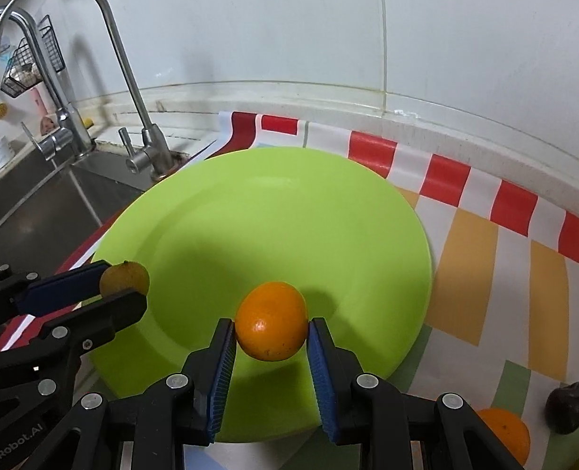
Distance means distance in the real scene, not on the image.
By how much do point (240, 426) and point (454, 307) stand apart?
130 millimetres

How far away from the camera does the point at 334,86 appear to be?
24.2cm

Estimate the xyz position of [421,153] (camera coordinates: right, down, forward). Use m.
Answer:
(0.110, -0.068, 0.218)

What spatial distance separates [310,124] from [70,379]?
0.860 feet

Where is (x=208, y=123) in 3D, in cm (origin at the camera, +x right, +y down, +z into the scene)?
(-9.7, -13.8, 33.1)

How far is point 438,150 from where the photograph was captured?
21.3 centimetres

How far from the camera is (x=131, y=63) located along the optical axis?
34.3cm

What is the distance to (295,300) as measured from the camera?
0.116 meters

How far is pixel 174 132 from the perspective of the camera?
0.357 m

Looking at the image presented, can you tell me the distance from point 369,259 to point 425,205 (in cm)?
8.2

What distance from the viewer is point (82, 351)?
0.087 metres

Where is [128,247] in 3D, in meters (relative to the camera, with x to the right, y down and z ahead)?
(-0.115, 0.008, 0.186)

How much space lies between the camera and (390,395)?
6.8 centimetres

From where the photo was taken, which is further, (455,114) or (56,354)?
(455,114)

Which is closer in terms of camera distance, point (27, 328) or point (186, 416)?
point (186, 416)

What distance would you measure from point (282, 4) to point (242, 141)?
0.506 ft

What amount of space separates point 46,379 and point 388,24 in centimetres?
29.0

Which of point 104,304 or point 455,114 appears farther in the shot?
point 455,114

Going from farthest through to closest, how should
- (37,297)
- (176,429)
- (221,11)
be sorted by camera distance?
(221,11) → (37,297) → (176,429)

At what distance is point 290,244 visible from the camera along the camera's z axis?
18.3 cm

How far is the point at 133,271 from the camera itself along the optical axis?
131mm

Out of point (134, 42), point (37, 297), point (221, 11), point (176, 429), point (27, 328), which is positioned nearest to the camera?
point (176, 429)

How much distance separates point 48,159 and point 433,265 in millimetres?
561
